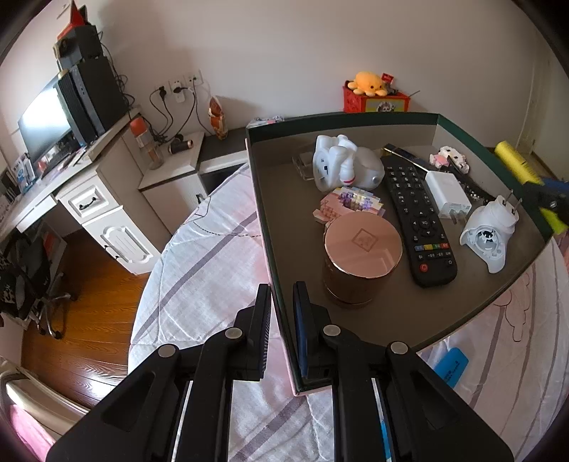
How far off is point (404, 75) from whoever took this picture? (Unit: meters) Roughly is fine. Point (404, 75) sits about 0.90 m away.
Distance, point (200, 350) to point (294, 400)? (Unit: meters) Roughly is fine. Looks like 0.08 m.
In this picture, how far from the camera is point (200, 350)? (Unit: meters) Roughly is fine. It's about 0.07 m away.
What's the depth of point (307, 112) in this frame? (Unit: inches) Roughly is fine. Roughly 42 in.
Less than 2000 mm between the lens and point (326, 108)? Yes.
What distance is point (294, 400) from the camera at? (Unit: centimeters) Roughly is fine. That's 11 cm.
